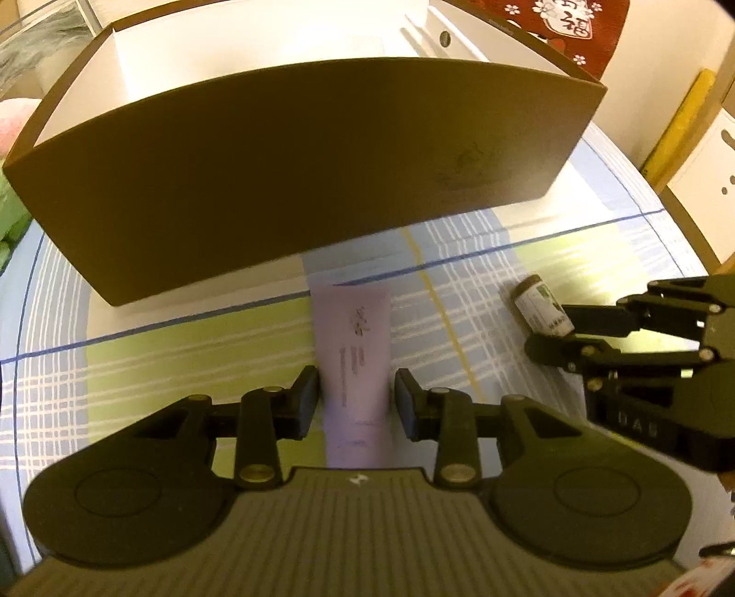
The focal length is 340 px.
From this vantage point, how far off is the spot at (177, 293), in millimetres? 181
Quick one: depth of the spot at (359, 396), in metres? 0.143
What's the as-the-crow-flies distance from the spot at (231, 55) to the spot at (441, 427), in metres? 0.359
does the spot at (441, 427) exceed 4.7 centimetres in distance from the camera Yes
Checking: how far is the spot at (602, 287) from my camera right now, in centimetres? 21.5
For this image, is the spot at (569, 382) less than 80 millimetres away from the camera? No
